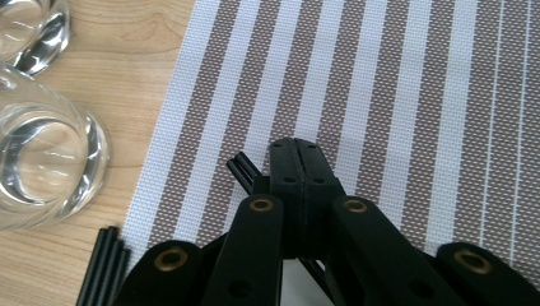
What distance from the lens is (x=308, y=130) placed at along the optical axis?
5.40 inches

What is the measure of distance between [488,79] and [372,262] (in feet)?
0.436

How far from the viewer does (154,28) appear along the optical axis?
6.14 inches

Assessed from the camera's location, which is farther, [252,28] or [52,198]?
[252,28]

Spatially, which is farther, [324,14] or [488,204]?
[324,14]

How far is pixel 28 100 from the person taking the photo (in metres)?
0.134

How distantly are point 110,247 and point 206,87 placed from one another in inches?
3.62

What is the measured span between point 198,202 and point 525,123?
16.0 cm

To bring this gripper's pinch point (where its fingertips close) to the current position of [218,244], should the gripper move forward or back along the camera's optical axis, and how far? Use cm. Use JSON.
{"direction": "back", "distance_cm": 4.3}

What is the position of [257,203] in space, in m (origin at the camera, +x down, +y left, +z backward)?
(0.014, 0.003, -0.075)

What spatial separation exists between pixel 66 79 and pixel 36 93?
26 millimetres

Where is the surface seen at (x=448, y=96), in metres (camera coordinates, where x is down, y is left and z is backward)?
(-0.028, -0.088, -0.135)

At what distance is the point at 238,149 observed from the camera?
138 millimetres

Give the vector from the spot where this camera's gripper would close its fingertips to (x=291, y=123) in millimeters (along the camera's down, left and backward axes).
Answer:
(-21, -2, -26)

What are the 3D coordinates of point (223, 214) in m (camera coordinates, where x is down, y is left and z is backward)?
(0.030, 0.022, -0.132)

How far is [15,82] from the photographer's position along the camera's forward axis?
13.2 centimetres

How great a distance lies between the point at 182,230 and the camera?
0.434 ft

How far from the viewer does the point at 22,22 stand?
0.151m

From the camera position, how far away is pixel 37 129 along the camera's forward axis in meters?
0.139

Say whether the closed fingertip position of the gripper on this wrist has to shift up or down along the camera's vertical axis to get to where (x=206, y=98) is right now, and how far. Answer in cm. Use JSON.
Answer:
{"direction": "up", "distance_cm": 3.5}

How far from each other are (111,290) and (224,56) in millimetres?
127

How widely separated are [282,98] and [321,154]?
0.054 metres

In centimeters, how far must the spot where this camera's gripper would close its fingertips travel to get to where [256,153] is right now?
2.9

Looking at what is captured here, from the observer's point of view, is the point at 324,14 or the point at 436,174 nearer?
the point at 436,174

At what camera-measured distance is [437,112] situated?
0.440 ft
